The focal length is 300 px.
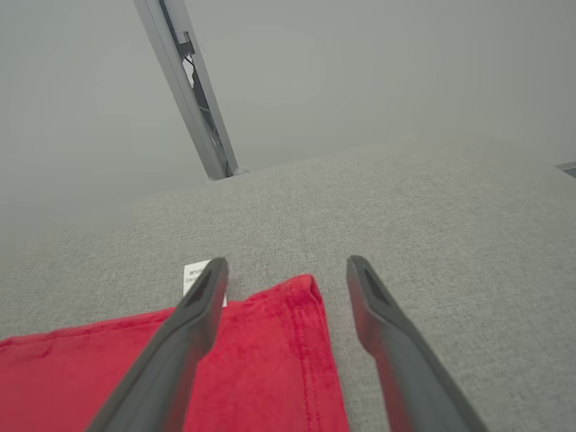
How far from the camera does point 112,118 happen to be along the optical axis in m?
0.557

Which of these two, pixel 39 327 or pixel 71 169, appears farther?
pixel 71 169

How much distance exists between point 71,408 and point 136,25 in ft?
1.806

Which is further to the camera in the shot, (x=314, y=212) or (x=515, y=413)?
(x=314, y=212)

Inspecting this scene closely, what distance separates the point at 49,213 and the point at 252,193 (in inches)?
23.56

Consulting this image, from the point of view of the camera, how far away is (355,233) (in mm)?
218

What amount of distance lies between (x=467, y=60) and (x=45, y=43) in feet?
2.368

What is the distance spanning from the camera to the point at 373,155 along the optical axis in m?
0.327

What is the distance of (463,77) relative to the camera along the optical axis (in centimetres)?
56.9

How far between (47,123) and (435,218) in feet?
2.191

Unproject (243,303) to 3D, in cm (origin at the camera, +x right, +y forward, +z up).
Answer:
(-2.6, 17.0, -5.1)

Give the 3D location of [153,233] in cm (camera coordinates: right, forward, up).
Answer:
(-12.2, 26.7, -1.6)

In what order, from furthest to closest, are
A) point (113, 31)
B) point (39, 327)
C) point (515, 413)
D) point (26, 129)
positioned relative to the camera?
point (26, 129) → point (113, 31) → point (39, 327) → point (515, 413)

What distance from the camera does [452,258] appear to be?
0.611ft

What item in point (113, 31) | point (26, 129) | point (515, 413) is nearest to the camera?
point (515, 413)

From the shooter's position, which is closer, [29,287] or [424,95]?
[29,287]

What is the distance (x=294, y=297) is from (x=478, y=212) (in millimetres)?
155

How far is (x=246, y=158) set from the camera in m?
0.635

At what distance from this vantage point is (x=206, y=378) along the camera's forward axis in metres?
0.142

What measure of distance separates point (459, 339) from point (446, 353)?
1.1 cm

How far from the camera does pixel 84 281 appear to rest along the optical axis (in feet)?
0.742

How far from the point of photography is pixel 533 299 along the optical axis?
0.156 m

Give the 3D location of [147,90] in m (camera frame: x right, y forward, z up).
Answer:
(-0.251, 0.540, 0.222)
